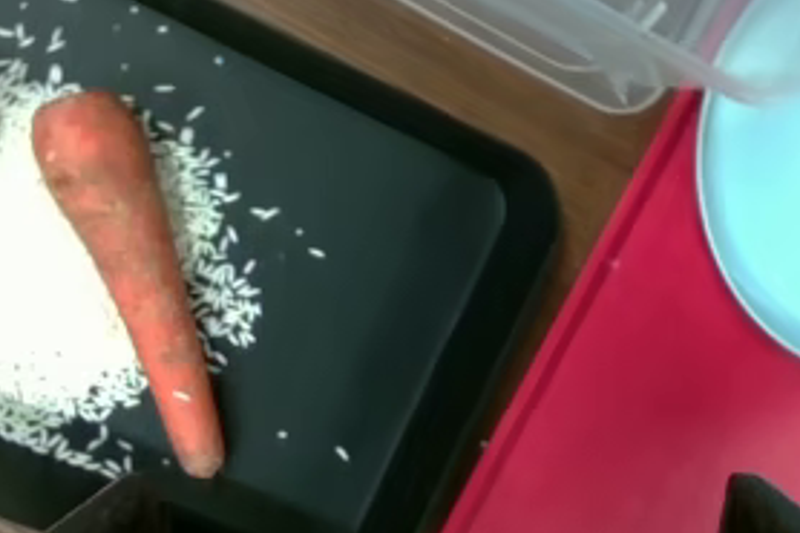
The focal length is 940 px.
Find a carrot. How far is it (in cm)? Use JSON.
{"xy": [93, 157], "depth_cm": 30.3}
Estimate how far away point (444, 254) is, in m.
0.367
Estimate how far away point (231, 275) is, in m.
0.351
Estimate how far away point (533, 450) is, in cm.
37.8
